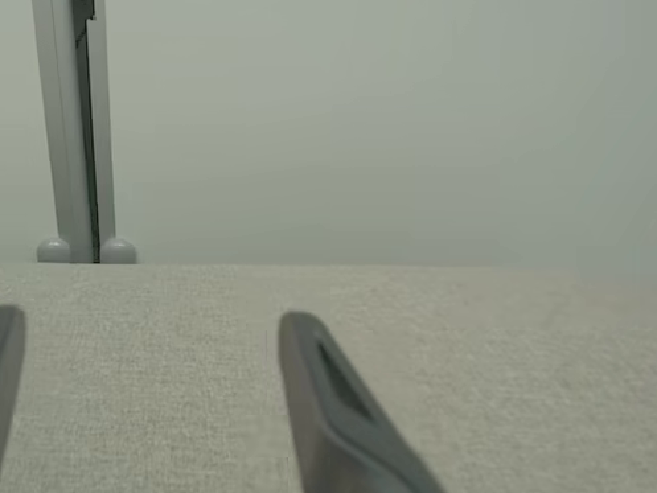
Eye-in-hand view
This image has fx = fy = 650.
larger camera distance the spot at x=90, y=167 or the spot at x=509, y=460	the spot at x=90, y=167
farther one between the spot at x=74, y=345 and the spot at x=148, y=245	the spot at x=148, y=245
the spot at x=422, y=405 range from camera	292 millimetres
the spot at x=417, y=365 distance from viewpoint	319 millimetres
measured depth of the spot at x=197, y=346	307 millimetres
